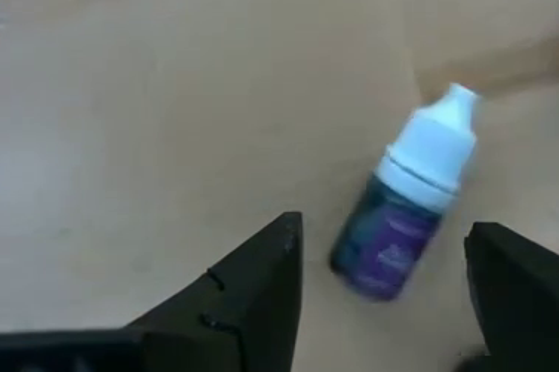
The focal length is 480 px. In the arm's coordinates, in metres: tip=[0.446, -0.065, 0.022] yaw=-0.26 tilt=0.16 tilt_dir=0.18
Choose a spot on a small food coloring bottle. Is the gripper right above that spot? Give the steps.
Small food coloring bottle: at (390, 226)
Going straight down, the gripper lands at: (391, 236)
Gap right in the image ≈ -0.002 m
Gap up in the image ≈ 0.006 m
Image right, in the arm's axes = (cos(yaw), sin(yaw)) = (cos(-0.26), sin(-0.26)) = (0.966, -0.257)
Image up, in the arm's axes = (-sin(yaw), cos(yaw)) = (0.257, 0.966)
Move = gap right * image right + gap up * image up = -0.002 * (0.966, -0.257) + 0.006 * (0.257, 0.966) = (0.000, 0.006) m
Target = tip + move = (0.446, -0.065) + (0.000, 0.006) = (0.446, -0.059) m
Distance to move = sqrt(0.000^2 + 0.006^2) = 0.006 m
Lined up (within 0.02 m)? 0.006 < 0.02, so yes
